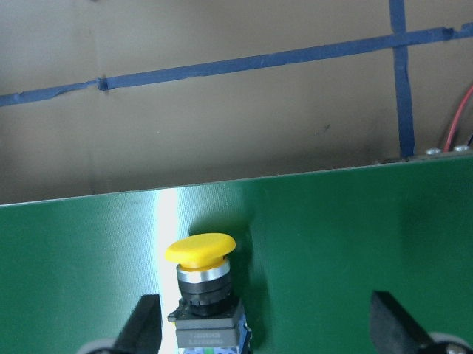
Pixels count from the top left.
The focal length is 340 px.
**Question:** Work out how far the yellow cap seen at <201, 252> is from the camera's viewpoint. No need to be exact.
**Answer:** 18 centimeters

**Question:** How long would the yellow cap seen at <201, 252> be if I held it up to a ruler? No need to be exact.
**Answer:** 4 centimeters

